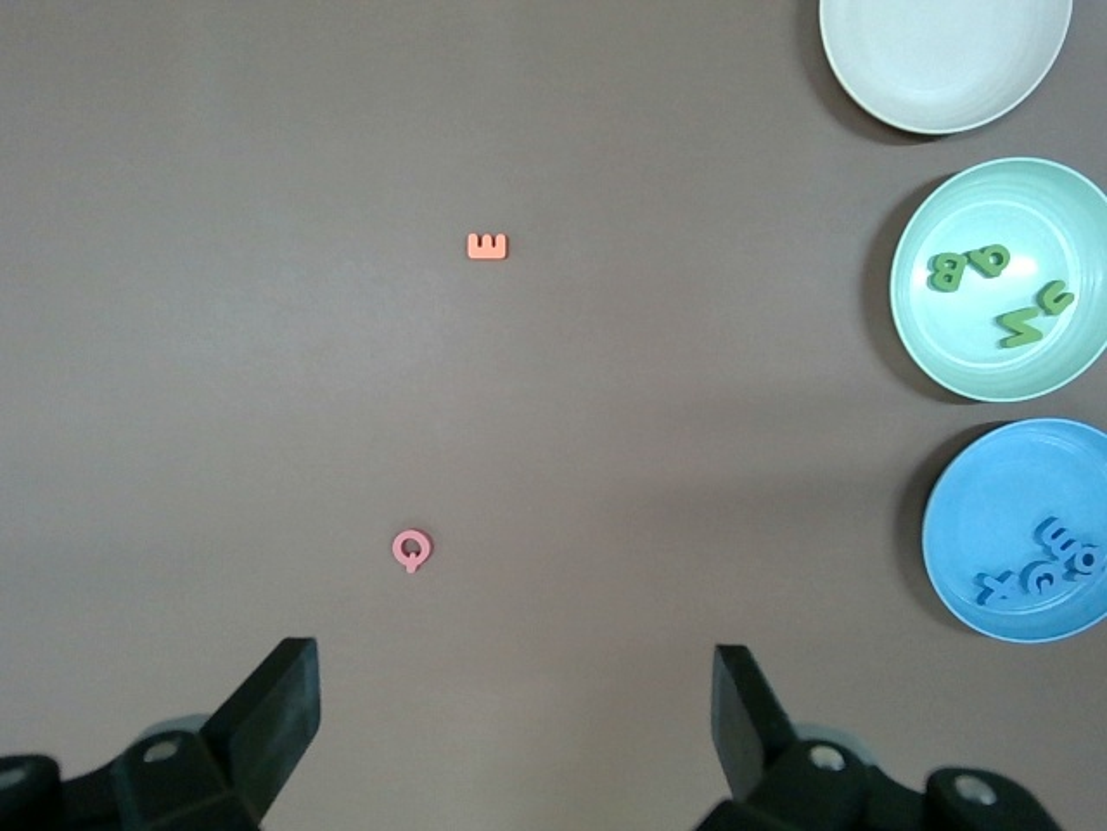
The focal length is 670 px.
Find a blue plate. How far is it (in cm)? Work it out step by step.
Position in the image: (995, 494)
Edge pixels: (1014, 423), (1014, 641)
Size in pixels = 641 − 423 = 218 px
True size ≈ 19.3 cm
Depth = focal length × true size / size in pixels = 670 × 19.3 / 218 = 59.3 cm
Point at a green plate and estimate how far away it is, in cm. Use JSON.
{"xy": [1055, 217], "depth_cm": 55.1}
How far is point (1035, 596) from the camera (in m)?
0.592
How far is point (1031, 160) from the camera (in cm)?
53.2
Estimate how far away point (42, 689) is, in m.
0.615
